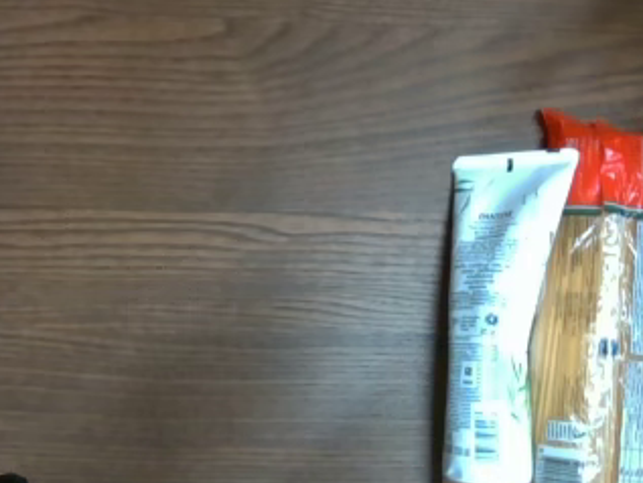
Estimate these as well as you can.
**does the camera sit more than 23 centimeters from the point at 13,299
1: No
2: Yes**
2: Yes

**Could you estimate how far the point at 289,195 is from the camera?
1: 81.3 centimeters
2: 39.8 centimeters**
2: 39.8 centimeters

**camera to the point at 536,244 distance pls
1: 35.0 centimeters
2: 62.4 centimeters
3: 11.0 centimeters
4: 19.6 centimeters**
1: 35.0 centimeters

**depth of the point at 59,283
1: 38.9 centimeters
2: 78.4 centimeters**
1: 38.9 centimeters

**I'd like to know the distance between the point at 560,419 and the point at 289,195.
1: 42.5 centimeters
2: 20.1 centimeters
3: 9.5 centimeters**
2: 20.1 centimeters

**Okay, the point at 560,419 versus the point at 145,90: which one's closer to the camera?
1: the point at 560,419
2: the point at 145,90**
1: the point at 560,419

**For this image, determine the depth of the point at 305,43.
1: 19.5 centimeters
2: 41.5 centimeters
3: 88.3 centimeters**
2: 41.5 centimeters

